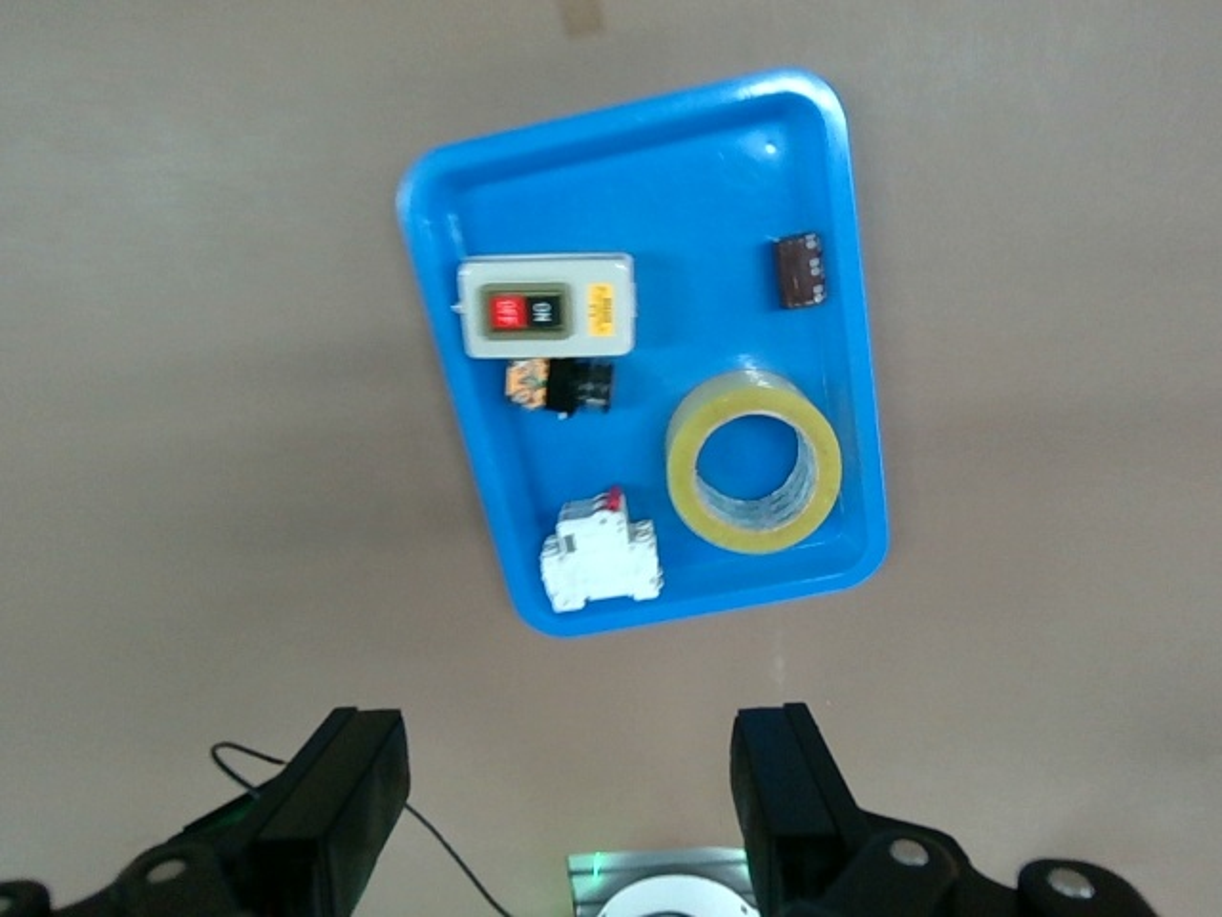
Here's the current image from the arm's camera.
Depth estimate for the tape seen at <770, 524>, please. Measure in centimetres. 49.4cm
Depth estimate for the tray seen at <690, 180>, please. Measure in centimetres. 45.8cm
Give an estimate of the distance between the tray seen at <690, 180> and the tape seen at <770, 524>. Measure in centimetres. 22.6cm
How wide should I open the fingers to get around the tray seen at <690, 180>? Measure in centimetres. 26.5cm
